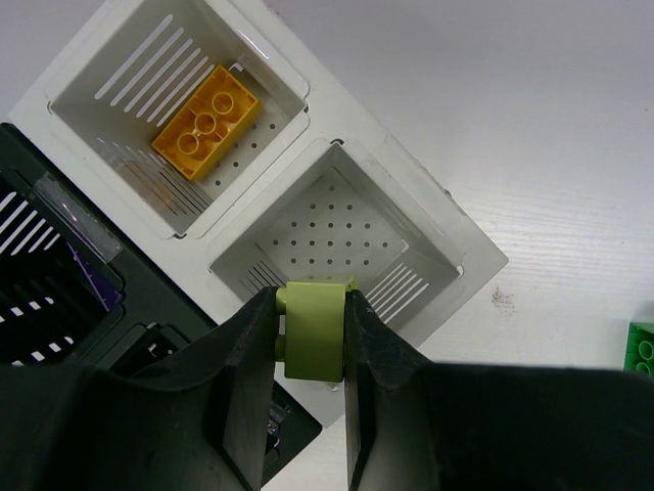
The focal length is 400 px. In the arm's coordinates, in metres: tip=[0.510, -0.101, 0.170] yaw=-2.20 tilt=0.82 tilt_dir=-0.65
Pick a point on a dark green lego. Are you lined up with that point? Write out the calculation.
Dark green lego: at (639, 357)
Spot straight below the gripper: (307, 297)
Offset right in the picture ~ 0.238 m
Offset up in the picture ~ -0.068 m
Picture right, in the arm's axes = (cos(yaw), sin(yaw)) = (cos(-2.20), sin(-2.20)) = (-0.589, -0.808)
Picture up, in the arm's axes = (-sin(yaw), cos(yaw)) = (0.808, -0.589)
Move = offset right * picture right + offset up * picture up = 0.238 * (-0.589, -0.808) + (-0.068) * (0.808, -0.589) = (-0.195, -0.152) m
New position = tip + move = (0.510, -0.101) + (-0.195, -0.152) = (0.315, -0.253) m
Distance to move = sqrt((-0.195)**2 + (-0.152)**2) = 0.247 m
Lined up (within 0.02 m)? 0.247 >= 0.02, so no
